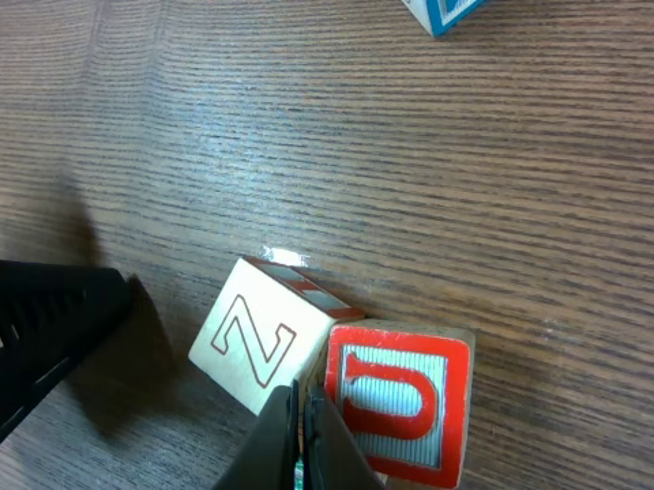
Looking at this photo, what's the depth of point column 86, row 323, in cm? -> Point column 86, row 323 appears at a camera distance of 13.4 centimetres.
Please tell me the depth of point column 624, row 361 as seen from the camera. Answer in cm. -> The camera is separated from point column 624, row 361 by 10.5 centimetres.
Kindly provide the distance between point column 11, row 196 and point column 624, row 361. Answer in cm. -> Point column 11, row 196 and point column 624, row 361 sit about 22.7 centimetres from each other.
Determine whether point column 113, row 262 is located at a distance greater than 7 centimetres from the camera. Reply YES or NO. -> YES
